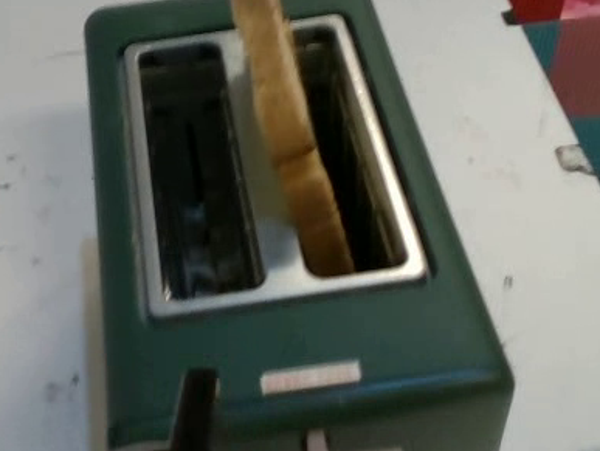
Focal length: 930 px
Along the viewing direction, how far away is the toaster near [284, 371]? Answer: About 28.9 cm.
Quick one: the surface at [526, 79] nearer the lens than the surface at [355, 281]? Answer: Nope.
Compared with the surface at [148, 445], is the surface at [19, 234] closer to the camera? Answer: Nope.
How far away from the viewer does the surface at [270, 168] sit? Answer: About 34.3 cm.
please estimate depth for the surface at [109, 267] Answer: About 32.1 cm.
does the surface at [420, 338] exceed 50 cm in distance from the camera Answer: Nope.
